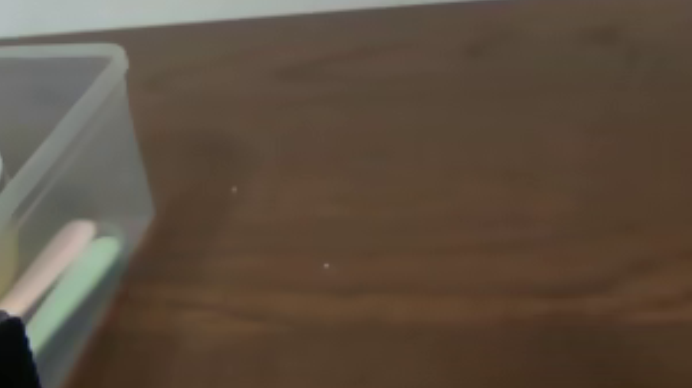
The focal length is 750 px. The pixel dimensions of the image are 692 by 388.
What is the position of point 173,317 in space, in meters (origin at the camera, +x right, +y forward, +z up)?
(-0.079, 0.355, -0.056)

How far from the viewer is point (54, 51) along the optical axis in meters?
0.380

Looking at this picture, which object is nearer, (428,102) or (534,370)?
(534,370)

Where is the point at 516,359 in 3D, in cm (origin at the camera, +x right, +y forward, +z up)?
(6.9, 30.6, -6.6)

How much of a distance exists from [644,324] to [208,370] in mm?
183

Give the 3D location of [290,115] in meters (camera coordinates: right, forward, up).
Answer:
(-0.035, 0.488, 0.052)

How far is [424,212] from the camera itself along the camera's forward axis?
1.279 feet

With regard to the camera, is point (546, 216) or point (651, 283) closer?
point (651, 283)

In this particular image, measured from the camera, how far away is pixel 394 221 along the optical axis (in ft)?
1.268

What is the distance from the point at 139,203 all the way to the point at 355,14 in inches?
10.87

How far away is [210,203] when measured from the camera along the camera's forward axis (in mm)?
422

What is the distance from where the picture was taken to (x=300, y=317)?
13.49 inches

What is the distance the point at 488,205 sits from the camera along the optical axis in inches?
15.19

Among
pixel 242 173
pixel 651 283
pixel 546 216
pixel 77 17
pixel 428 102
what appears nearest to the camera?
pixel 651 283

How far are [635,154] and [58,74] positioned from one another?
0.309 meters

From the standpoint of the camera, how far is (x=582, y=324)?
1.033 feet

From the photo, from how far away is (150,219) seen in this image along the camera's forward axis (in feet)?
1.366

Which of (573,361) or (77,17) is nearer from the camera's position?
(573,361)

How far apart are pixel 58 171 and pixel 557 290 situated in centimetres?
21.8

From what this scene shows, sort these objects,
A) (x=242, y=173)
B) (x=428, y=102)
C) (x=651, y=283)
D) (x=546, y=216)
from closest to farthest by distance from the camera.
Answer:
(x=651, y=283), (x=546, y=216), (x=242, y=173), (x=428, y=102)

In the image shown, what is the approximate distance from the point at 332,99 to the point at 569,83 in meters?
0.156

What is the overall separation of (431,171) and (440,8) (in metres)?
0.225

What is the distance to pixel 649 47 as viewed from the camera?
1.617ft
